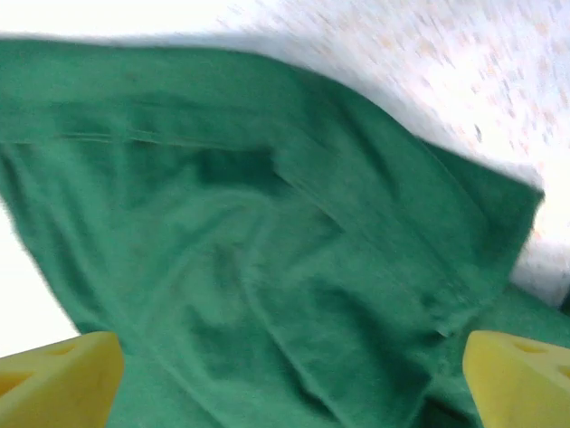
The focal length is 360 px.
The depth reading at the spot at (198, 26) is 24 cm.
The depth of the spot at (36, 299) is 30 cm.
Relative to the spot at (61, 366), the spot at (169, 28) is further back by 17 cm.
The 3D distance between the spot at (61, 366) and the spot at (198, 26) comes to 23 cm.
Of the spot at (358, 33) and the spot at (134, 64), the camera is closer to the spot at (358, 33).
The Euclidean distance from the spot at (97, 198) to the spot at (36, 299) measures 12 cm.
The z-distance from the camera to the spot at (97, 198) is 27 cm.
